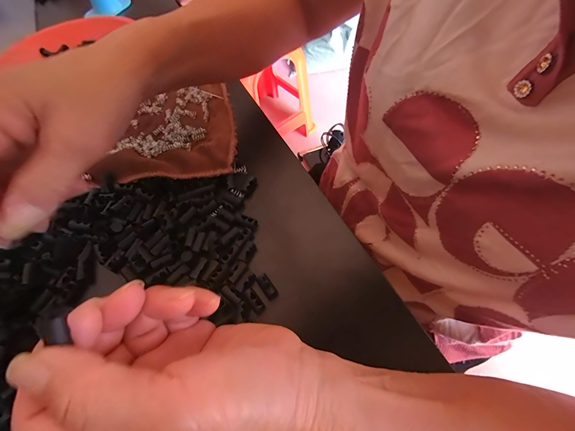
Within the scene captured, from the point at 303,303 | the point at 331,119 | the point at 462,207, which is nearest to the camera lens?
the point at 462,207

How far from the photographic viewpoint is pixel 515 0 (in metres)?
0.151

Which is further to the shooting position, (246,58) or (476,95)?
(246,58)

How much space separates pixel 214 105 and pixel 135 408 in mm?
308

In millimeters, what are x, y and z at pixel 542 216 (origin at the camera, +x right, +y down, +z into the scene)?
(148, 1, 158)

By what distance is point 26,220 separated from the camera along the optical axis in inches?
5.98

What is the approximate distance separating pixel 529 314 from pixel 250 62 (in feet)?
1.051

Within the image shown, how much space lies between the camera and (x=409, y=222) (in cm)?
26.0

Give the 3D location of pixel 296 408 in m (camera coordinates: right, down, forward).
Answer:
(0.004, 0.076, 0.108)

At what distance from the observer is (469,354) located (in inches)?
13.43

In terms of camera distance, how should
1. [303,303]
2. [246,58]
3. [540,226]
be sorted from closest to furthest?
[540,226]
[246,58]
[303,303]

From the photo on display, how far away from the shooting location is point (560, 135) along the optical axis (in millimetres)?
145

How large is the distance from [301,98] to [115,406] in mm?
1256

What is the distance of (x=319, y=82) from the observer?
1.305 metres

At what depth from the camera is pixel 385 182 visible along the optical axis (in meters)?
0.270

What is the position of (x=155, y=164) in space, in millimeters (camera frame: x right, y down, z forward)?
(-127, -49, 263)

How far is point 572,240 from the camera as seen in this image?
0.500ft

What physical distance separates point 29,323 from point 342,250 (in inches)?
14.29

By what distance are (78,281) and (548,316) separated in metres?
0.354

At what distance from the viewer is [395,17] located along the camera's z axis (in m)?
0.201

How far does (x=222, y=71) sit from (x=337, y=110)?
1.242m

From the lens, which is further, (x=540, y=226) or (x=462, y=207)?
(x=462, y=207)

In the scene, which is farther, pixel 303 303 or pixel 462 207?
pixel 303 303
